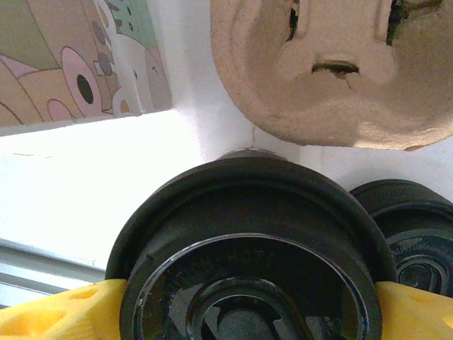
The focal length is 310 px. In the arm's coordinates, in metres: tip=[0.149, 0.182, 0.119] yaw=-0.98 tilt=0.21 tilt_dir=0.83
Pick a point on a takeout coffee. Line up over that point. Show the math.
Takeout coffee: pixel (248, 225)
Going straight down, the gripper lands at: (251, 295)
Gap right in the image ≈ 0.000 m
Gap up in the image ≈ 0.030 m
Image right, in the arm's axes = (cos(yaw), sin(yaw)) = (cos(-0.98), sin(-0.98)) = (0.557, -0.830)
Image up, in the arm's axes = (-sin(yaw), cos(yaw)) = (0.830, 0.557)
Move = gap right · image right + gap up · image up = 0.000 · (0.557, -0.830) + 0.030 · (0.830, 0.557) = (0.025, 0.017) m
Goal = tip + move = (0.149, 0.182) + (0.025, 0.017) = (0.174, 0.199) m
Distance to move = √(0.025² + 0.017²) = 0.030 m
Lined up before the move (within 0.02 m)? 0.030 ≥ 0.02, so no
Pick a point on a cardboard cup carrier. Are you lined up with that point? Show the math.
Cardboard cup carrier: pixel (350, 71)
Going straight down, the gripper lands at: (251, 295)
Gap right in the image ≈ 0.042 m
Gap up in the image ≈ 0.072 m
Image right, in the arm's axes = (cos(yaw), sin(yaw)) = (cos(-0.98), sin(-0.98)) = (0.557, -0.830)
Image up, in the arm's axes = (-sin(yaw), cos(yaw)) = (0.830, 0.557)
Move = gap right · image right + gap up · image up = 0.042 · (0.557, -0.830) + 0.072 · (0.830, 0.557) = (0.083, 0.005) m
Goal = tip + move = (0.149, 0.182) + (0.083, 0.005) = (0.232, 0.187) m
Distance to move = √(0.083² + 0.005²) = 0.083 m
Lined up (within 0.02 m)? 0.083 ≥ 0.02, so no
